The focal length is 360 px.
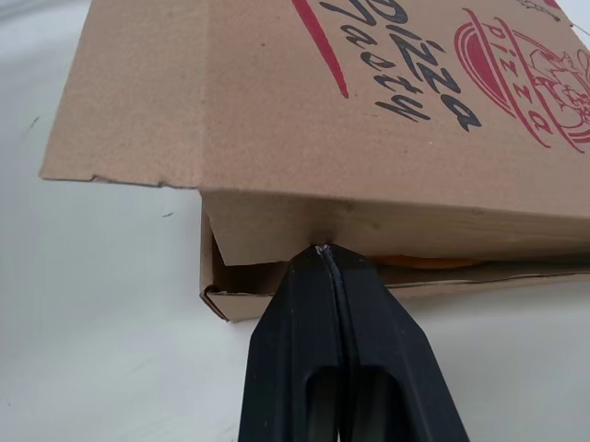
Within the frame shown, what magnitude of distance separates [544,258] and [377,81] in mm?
101

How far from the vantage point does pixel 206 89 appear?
0.079 m

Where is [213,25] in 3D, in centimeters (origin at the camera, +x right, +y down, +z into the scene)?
(-2.1, -5.0, 9.0)

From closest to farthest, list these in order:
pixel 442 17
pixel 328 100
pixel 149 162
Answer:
pixel 149 162, pixel 328 100, pixel 442 17

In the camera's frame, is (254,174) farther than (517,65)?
No

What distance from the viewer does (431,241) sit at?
0.106m

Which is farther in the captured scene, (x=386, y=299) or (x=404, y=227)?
(x=404, y=227)

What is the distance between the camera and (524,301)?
0.490ft

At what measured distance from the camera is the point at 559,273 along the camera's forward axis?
144 mm

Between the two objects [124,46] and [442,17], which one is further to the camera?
[442,17]

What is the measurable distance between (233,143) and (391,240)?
0.171 feet

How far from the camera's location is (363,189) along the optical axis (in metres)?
0.079

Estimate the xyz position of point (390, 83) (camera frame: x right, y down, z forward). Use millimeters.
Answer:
(28, -41, 105)

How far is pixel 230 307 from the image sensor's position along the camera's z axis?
0.130 metres

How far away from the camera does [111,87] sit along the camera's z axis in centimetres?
7.9

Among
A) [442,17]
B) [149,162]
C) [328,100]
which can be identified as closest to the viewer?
[149,162]

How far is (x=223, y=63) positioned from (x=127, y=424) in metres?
0.135

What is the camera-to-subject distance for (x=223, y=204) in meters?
0.074

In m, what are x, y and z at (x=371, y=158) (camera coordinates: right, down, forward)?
(0.018, -0.015, 0.084)

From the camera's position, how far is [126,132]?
72mm

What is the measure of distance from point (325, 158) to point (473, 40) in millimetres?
107

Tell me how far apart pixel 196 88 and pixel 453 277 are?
0.360 feet

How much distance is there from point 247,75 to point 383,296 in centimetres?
5.9
